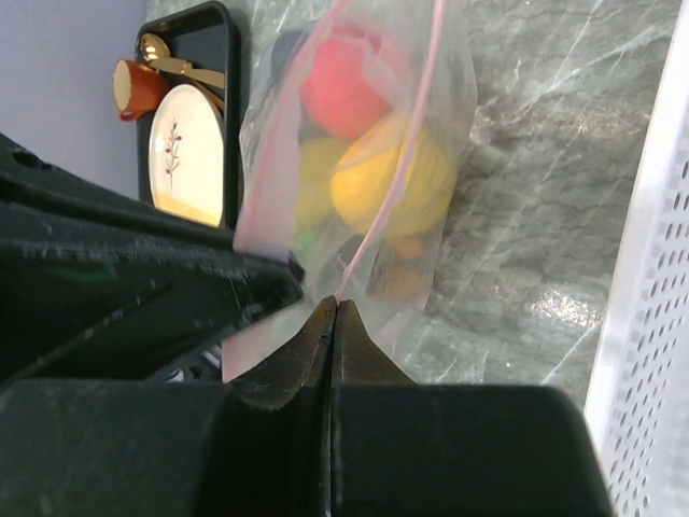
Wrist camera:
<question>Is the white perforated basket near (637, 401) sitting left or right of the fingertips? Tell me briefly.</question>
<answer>Right for the white perforated basket.</answer>
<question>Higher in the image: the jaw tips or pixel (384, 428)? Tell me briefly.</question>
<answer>The jaw tips are higher in the image.</answer>
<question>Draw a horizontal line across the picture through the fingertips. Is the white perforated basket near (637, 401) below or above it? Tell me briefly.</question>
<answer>The white perforated basket near (637, 401) appears below the fingertips in the picture.</answer>
